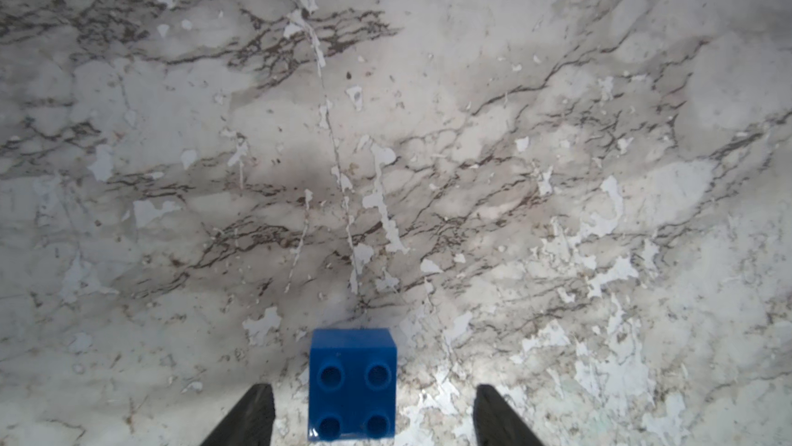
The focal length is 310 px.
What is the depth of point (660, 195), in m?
0.15
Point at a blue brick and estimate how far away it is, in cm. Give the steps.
Location: (352, 380)
Edges: (309, 383), (395, 385)
Apparent size = sqrt((395 - 309)^2 + (385 - 383)^2) = 86 px
Real size ≈ 3.0 cm
Distance = focal length * real size / apparent size = 310 * 3.0 / 86 = 10.8 cm
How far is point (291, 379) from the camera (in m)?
0.13
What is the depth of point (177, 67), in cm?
12.3
